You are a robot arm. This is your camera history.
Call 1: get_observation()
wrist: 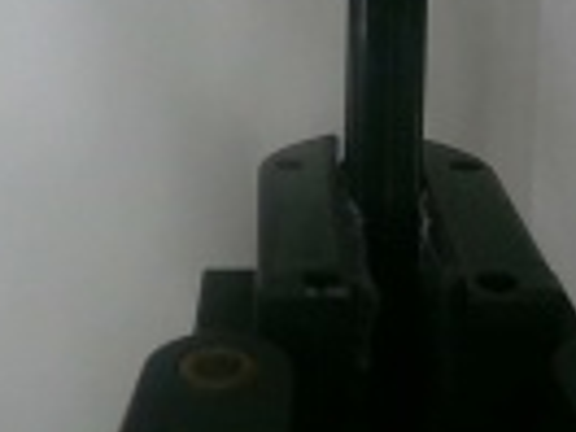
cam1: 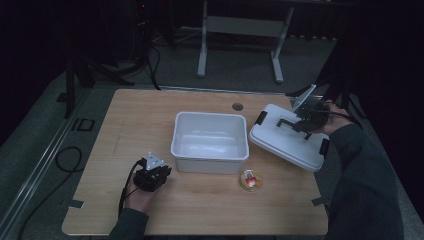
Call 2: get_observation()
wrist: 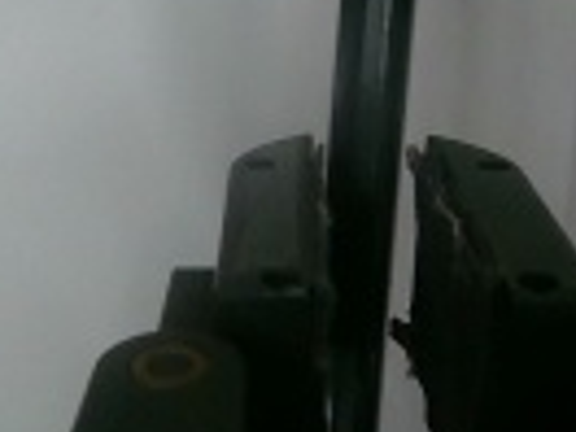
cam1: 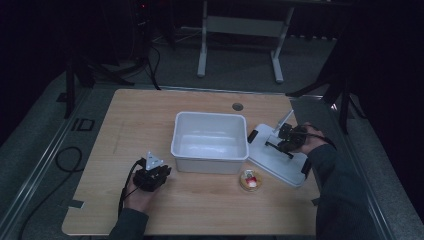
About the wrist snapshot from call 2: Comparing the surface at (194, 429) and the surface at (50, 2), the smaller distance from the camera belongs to the surface at (194, 429).
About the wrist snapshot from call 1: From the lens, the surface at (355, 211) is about 9.3 centimeters away.
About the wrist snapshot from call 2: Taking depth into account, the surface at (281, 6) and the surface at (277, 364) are 7.8 centimeters apart.
